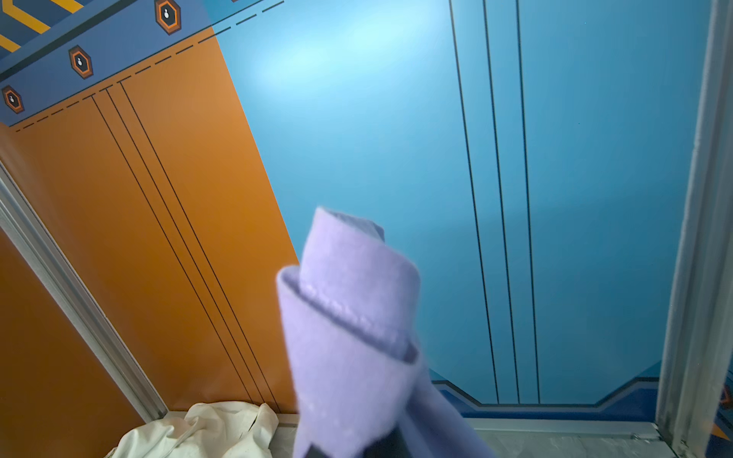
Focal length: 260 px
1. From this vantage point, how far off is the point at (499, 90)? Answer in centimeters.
33.4 cm.
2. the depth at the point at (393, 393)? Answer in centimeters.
It's roughly 6.6 cm from the lens.
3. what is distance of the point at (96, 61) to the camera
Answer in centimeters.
The camera is 42.8 cm from the point at (96, 61).
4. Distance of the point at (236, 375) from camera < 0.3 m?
No
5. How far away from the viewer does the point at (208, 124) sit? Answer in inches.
About 16.9 in.
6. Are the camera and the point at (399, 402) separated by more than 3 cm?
Yes
